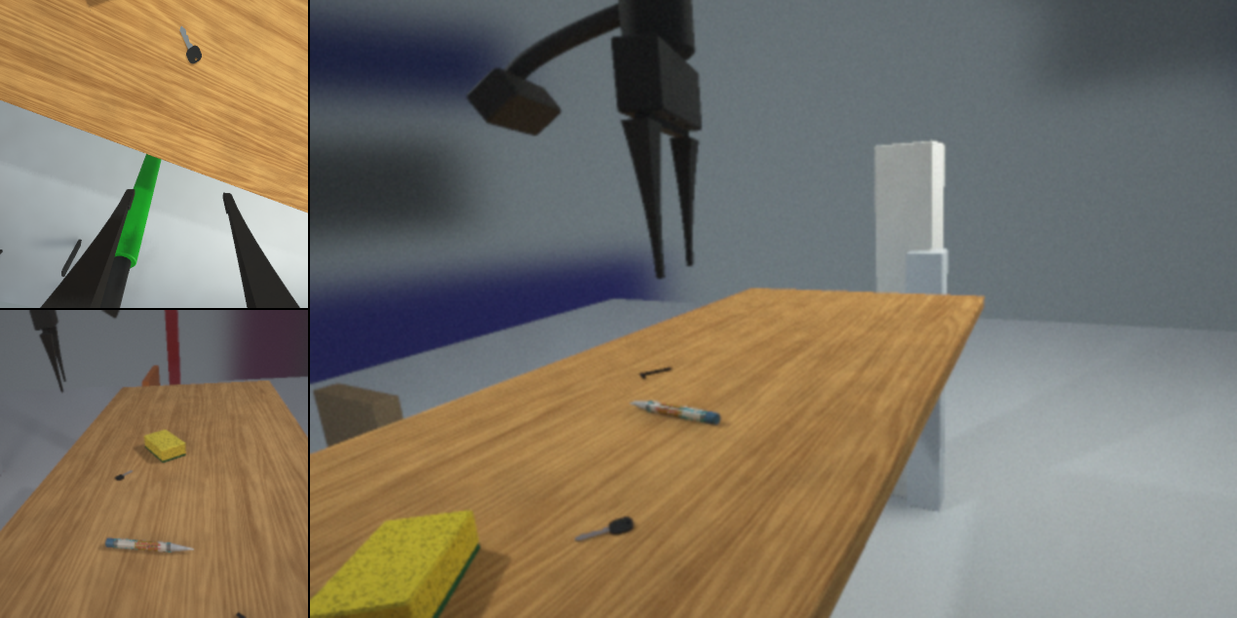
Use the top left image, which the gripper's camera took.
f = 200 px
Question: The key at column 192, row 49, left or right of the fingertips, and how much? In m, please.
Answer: 0.014 m right

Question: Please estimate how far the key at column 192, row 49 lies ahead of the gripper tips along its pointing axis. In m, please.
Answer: Around 0.226 m

